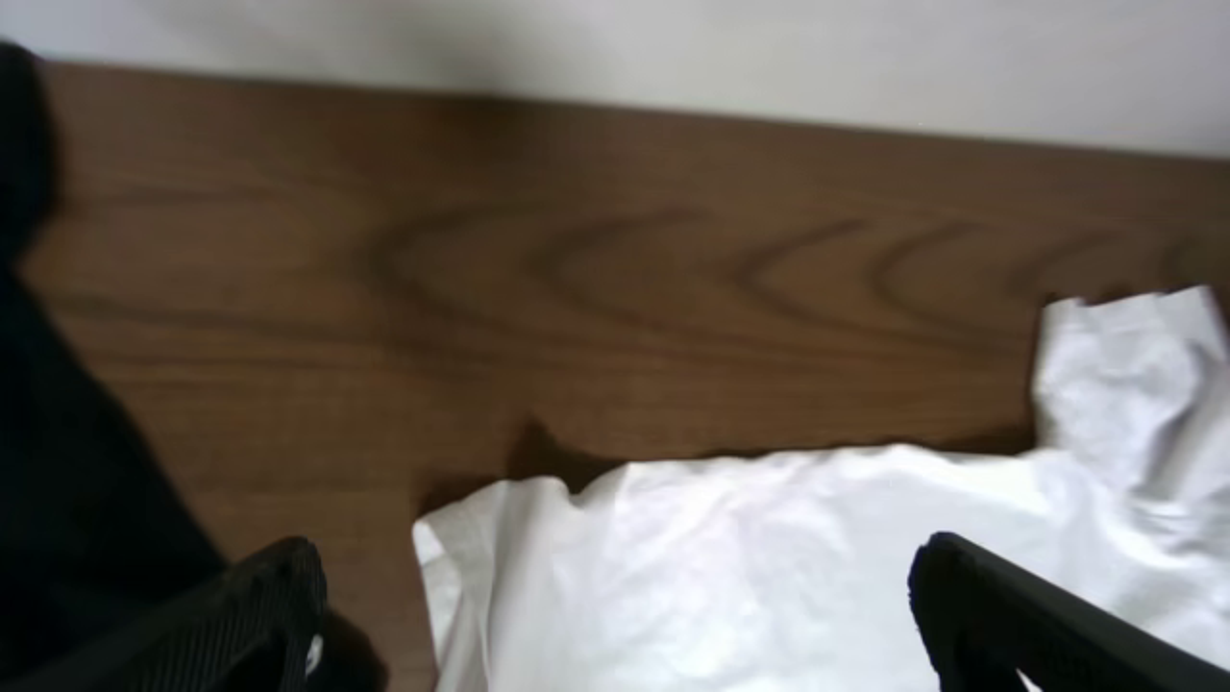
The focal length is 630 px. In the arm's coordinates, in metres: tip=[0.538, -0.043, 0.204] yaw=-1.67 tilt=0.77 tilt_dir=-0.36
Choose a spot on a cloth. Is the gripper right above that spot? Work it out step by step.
Cloth: pixel (698, 577)
Going straight down, the gripper lands at: (503, 537)
Gap right in the picture ≈ 0.096 m
Gap up in the picture ≈ -0.019 m
Picture right, in the arm's axes = (cos(yaw), sin(yaw)) = (cos(-1.67), sin(-1.67)) = (-0.099, -0.995)
Picture up, in the arm's axes = (-sin(yaw), cos(yaw)) = (0.995, -0.099)
Move = gap right × picture right + gap up × picture up = 0.096 × (-0.099, -0.995) + (-0.019) × (0.995, -0.099) = (-0.028, -0.094) m
Goal = tip + move = (0.538, -0.043) + (-0.028, -0.094) = (0.510, -0.137) m
Distance to move = √((-0.028)² + (-0.094)²) = 0.098 m
Lined up (within 0.02 m)? 0.098 ≥ 0.02, so no
